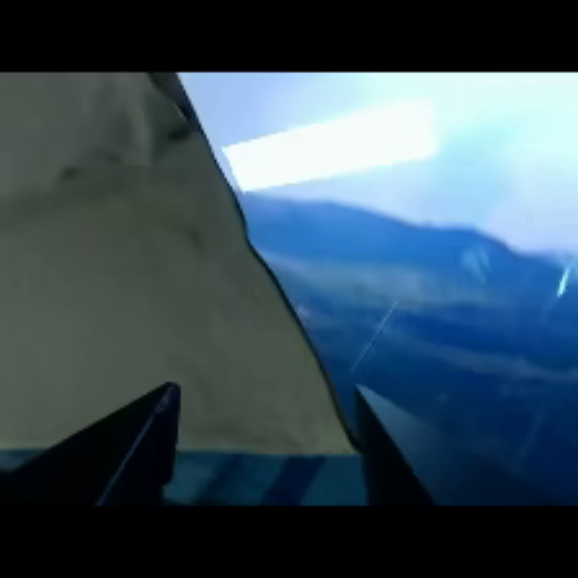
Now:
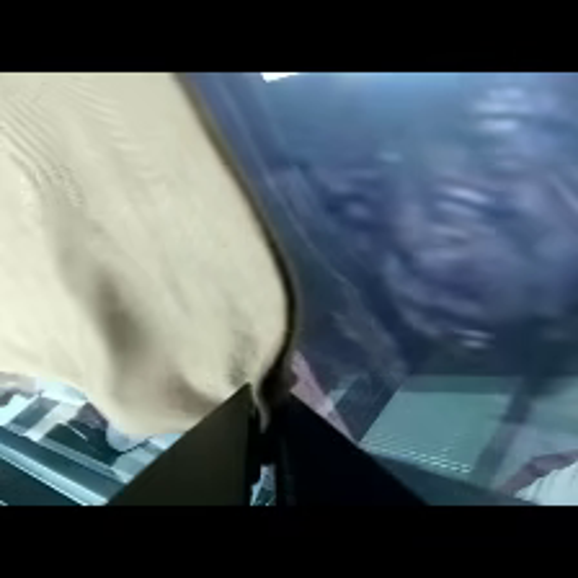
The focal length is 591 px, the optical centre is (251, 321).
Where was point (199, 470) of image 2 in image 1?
on the gripper
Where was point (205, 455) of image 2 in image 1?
on the gripper
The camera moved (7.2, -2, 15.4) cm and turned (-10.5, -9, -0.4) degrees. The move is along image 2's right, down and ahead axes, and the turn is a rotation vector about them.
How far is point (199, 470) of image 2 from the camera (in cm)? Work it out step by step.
Match in image 1: it moves with the camera, so can't triangulate
Depth: about 13.4 cm
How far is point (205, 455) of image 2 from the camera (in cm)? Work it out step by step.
Match in image 1: it moves with the camera, so can't triangulate
Depth: about 14.1 cm
